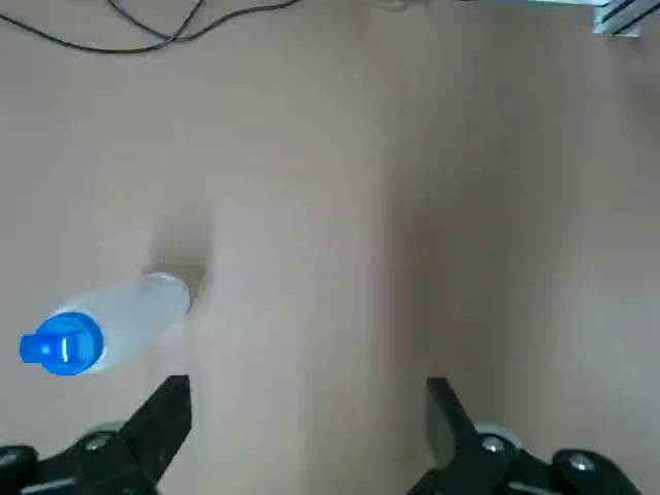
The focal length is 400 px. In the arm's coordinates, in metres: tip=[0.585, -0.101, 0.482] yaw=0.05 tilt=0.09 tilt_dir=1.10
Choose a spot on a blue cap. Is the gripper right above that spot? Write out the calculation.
Blue cap: pixel (67, 342)
Going straight down, the gripper lands at: (317, 271)
Gap right in the picture ≈ -0.245 m
Gap up in the picture ≈ -0.049 m
Picture right, in the arm's axes = (cos(yaw), sin(yaw)) = (cos(0.05), sin(0.05)) = (0.999, 0.050)
Picture up, in the arm's axes = (-sin(yaw), cos(yaw)) = (-0.050, 0.999)
Move = gap right · picture right + gap up · picture up = -0.245 · (0.999, 0.050) + (-0.049) · (-0.050, 0.999) = (-0.242, -0.061) m
Target = tip + move = (0.585, -0.101) + (-0.242, -0.061) = (0.343, -0.162) m
Distance to move = √((-0.242)² + (-0.061)²) = 0.250 m
Lined up (within 0.02 m)? 0.250 ≥ 0.02, so no
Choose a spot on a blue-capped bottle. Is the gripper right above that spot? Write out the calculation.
Blue-capped bottle: pixel (106, 325)
Going straight down, the gripper lands at: (317, 271)
Gap right in the picture ≈ -0.223 m
Gap up in the picture ≈ -0.039 m
Picture right, in the arm's axes = (cos(yaw), sin(yaw)) = (cos(0.05), sin(0.05)) = (0.999, 0.050)
Picture up, in the arm's axes = (-sin(yaw), cos(yaw)) = (-0.050, 0.999)
Move = gap right · picture right + gap up · picture up = -0.223 · (0.999, 0.050) + (-0.039) · (-0.050, 0.999) = (-0.221, -0.050) m
Target = tip + move = (0.585, -0.101) + (-0.221, -0.050) = (0.364, -0.151) m
Distance to move = √((-0.221)² + (-0.050)²) = 0.227 m
Lined up (within 0.02 m)? 0.227 ≥ 0.02, so no
